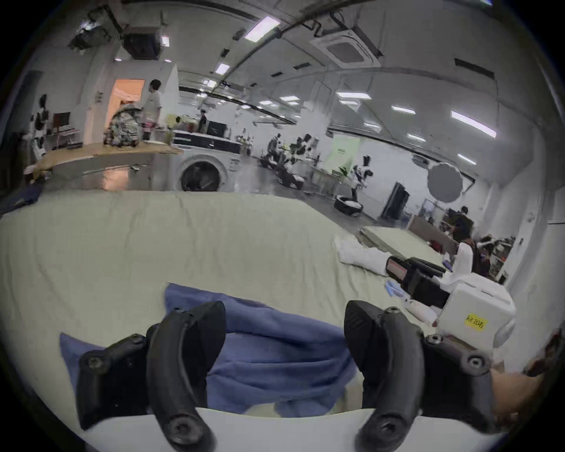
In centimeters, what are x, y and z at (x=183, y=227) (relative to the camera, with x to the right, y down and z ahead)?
(-33.0, 0.5, 49.5)

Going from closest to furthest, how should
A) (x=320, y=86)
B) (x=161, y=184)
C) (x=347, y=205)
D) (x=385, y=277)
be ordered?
(x=385, y=277)
(x=161, y=184)
(x=347, y=205)
(x=320, y=86)

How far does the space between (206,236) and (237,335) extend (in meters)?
0.335

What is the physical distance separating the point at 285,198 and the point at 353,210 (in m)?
3.205

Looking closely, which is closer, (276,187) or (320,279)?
(320,279)

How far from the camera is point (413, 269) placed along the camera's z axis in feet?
0.631

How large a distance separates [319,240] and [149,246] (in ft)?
2.135

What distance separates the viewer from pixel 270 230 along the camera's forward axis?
0.681 meters

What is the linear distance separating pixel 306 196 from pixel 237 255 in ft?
12.859

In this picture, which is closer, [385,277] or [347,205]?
[385,277]

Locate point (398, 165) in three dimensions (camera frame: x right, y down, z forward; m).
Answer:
(4.465, -2.328, 5.185)

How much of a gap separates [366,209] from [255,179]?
3324 millimetres

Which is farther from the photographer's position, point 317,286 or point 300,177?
point 300,177

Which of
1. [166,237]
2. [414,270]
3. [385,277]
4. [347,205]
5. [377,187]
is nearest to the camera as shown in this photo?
[414,270]

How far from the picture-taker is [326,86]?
5.241 m

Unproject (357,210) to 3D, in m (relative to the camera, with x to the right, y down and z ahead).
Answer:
(1.852, -0.397, 3.874)

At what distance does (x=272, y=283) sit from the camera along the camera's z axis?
43.0 cm

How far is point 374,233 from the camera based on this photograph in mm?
1594

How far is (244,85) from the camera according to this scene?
18.860 ft

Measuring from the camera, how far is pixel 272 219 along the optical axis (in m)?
0.784

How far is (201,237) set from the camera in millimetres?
491

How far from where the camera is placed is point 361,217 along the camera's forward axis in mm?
4265

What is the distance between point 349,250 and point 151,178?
140.7 centimetres
